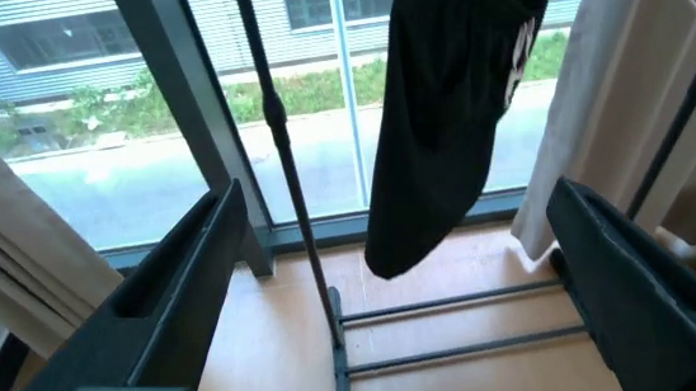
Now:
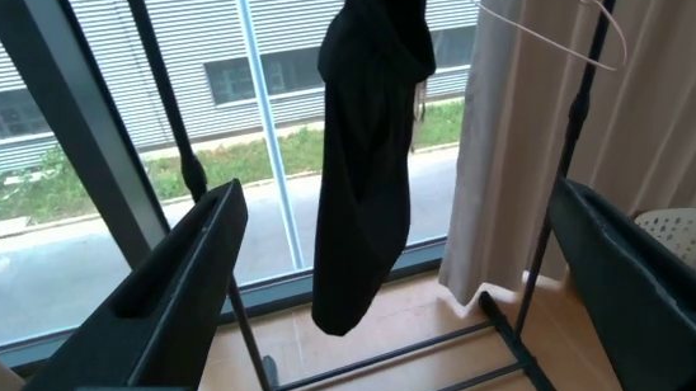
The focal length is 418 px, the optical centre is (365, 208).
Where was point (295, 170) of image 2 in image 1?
[366, 102]
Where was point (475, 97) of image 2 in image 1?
[583, 36]
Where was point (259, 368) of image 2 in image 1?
[325, 297]
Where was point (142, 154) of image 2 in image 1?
[222, 79]
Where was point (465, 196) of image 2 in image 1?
[553, 147]
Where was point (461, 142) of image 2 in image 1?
[557, 88]
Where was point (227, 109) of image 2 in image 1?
[303, 35]
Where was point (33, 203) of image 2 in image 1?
[128, 120]
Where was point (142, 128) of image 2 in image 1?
[222, 52]
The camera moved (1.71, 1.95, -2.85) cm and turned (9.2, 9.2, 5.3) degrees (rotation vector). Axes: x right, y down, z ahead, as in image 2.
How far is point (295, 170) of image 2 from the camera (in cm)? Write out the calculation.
In image 1: (366, 102)
Lens distortion: small
Corrected for the turn = (366, 102) rotated by (-9.2, -9.2, -5.3) degrees = (293, 174)
Shift in y = 174 - 170 = 4 px, too small to triangulate
Depth by eye ~ 130.3 cm
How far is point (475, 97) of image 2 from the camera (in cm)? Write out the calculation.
In image 1: (583, 36)
Lens distortion: small
Corrected for the turn = (583, 36) rotated by (-9.2, -9.2, -5.3) degrees = (483, 104)
Shift in x = 483 - 475 = 8 px, too small to triangulate
Depth by eye ~ 103.4 cm
